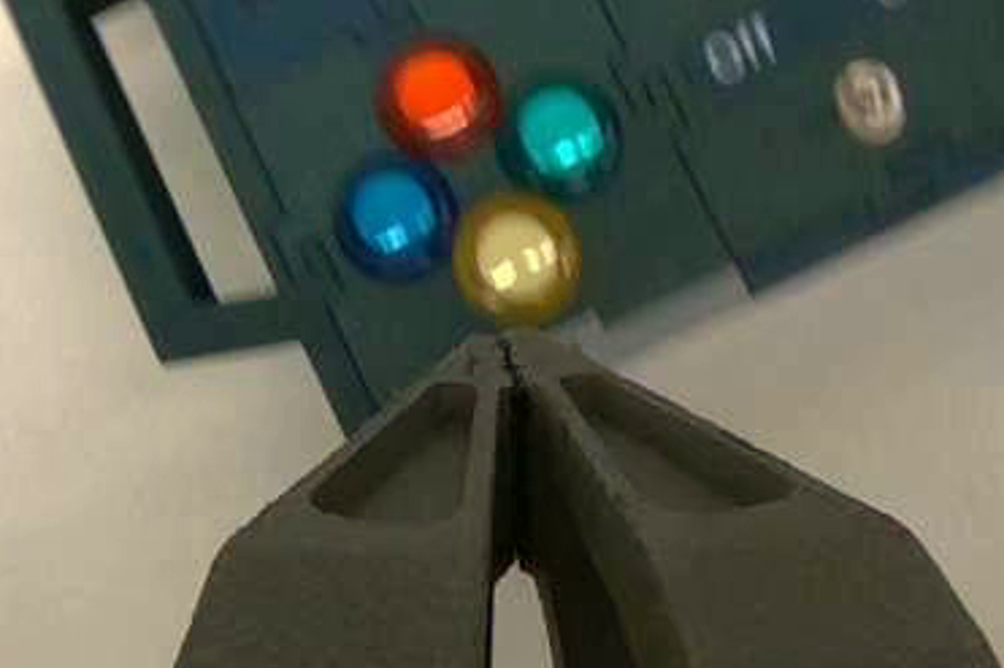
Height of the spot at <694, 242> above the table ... 3 in
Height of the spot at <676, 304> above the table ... 3 in
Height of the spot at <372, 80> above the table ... 3 in
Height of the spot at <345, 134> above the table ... 3 in
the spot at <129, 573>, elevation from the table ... 0 in
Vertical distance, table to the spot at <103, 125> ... 3 in
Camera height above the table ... 16 in
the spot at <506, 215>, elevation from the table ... 4 in
